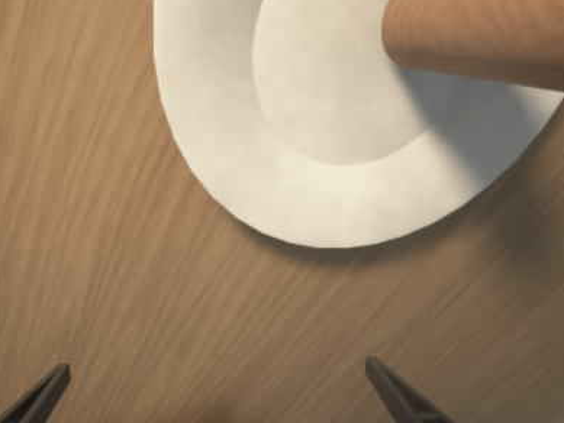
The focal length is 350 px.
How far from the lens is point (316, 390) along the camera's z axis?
0.240 meters

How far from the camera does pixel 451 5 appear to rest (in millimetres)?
107

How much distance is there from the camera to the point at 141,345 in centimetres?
18.3

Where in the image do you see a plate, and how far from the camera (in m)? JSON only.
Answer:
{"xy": [316, 60], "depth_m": 0.139}

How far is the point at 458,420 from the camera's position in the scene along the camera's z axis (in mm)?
302

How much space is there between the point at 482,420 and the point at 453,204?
240 millimetres

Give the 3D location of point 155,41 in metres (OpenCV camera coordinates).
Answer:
(-0.041, -0.054, 0.108)

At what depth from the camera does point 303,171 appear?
0.155 m

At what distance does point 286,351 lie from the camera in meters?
0.215

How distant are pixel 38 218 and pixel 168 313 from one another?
0.081 m

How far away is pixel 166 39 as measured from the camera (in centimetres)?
10.9

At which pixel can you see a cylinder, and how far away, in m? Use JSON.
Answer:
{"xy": [557, 9], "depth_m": 0.081}

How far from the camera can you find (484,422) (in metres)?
0.313

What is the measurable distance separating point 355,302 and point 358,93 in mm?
118

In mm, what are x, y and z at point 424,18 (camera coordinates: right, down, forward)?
(41, -58, 117)
